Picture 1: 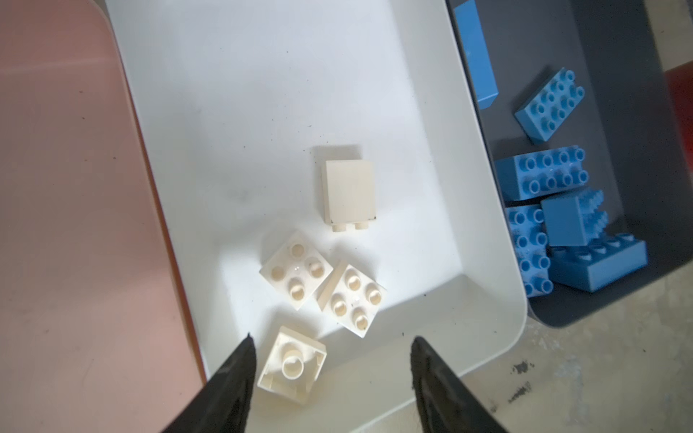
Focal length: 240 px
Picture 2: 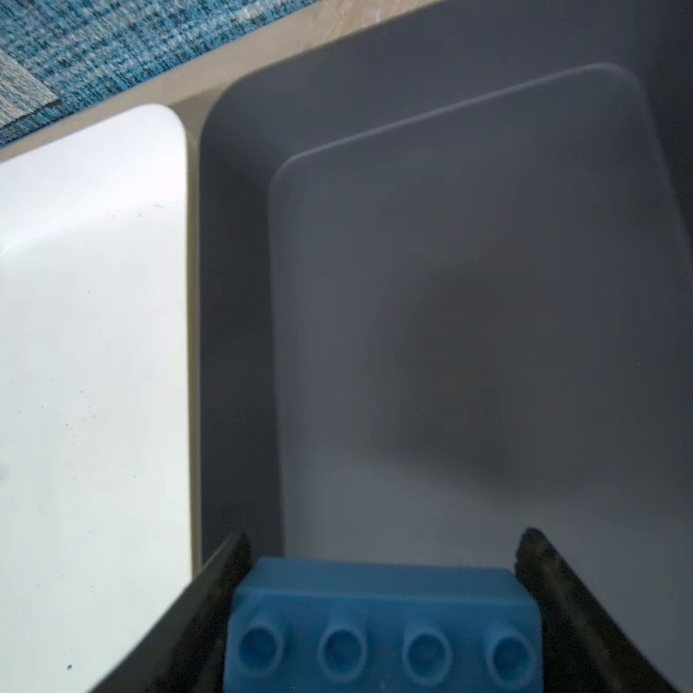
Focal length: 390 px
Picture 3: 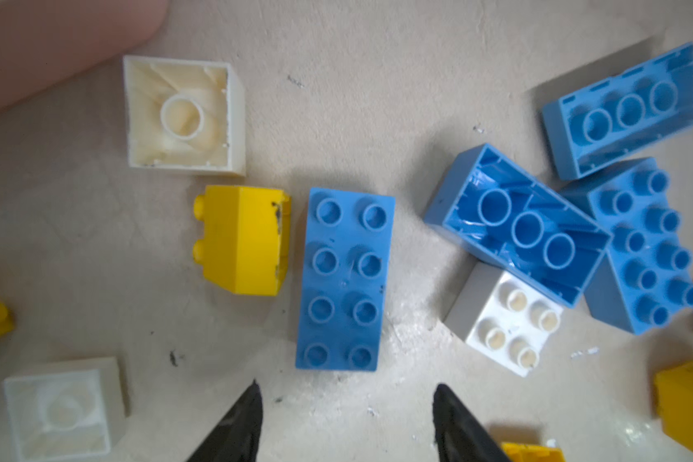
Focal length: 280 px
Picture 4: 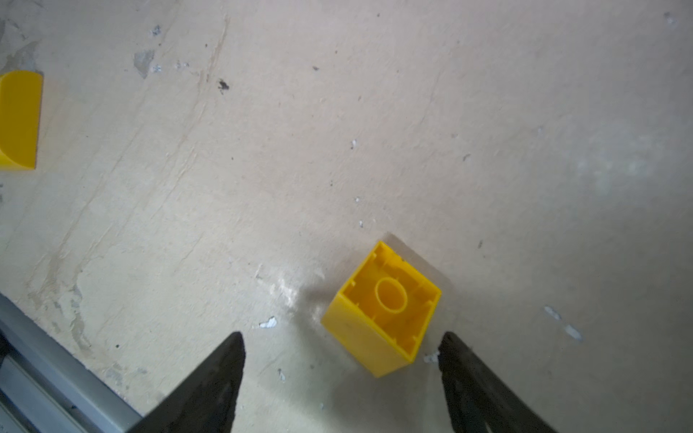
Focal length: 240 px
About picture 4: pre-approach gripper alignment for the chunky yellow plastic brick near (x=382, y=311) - Right by 0.6 inches; up by 0.8 inches.
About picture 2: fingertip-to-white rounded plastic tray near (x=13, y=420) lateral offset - Left by 7.8 inches.
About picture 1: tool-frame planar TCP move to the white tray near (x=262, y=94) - Left by 1.8 inches; up by 3.1 inches.
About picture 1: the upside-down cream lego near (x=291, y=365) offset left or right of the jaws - Left by 1.0 inches.
